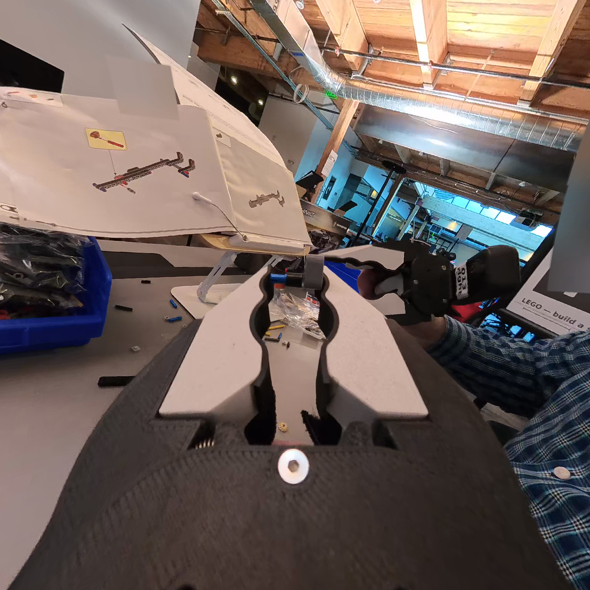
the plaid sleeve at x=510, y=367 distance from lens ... 340 mm
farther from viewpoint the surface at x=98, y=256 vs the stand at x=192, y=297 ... the stand at x=192, y=297
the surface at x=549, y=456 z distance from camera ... 230 mm
